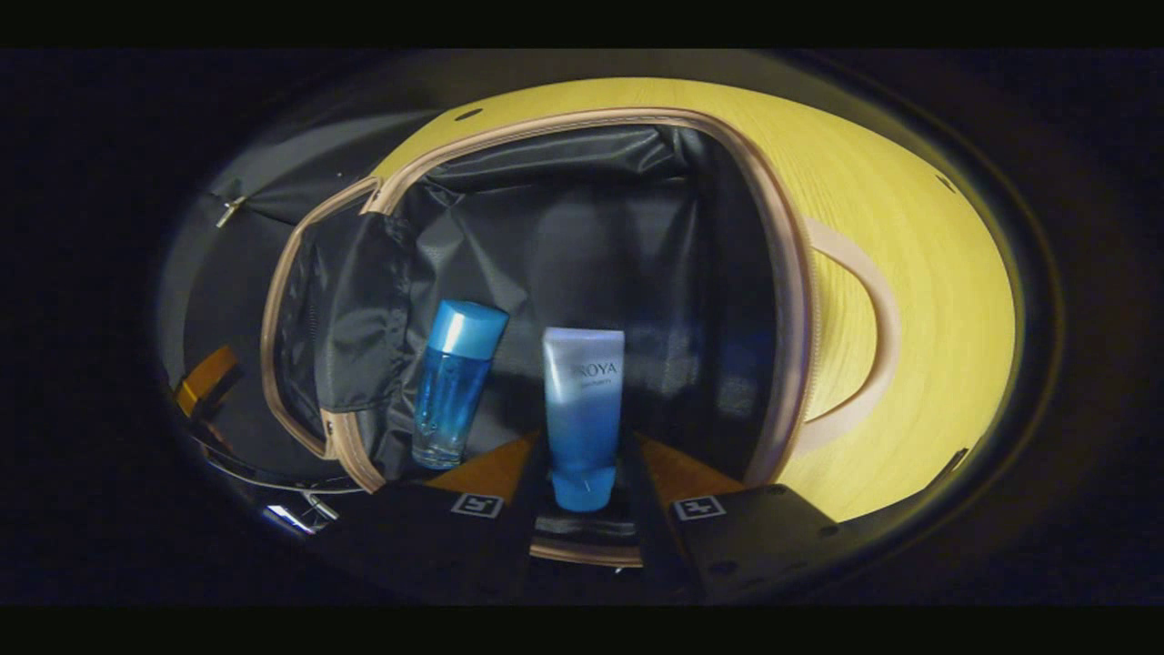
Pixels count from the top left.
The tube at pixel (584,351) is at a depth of 5in.
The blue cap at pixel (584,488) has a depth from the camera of 5in.
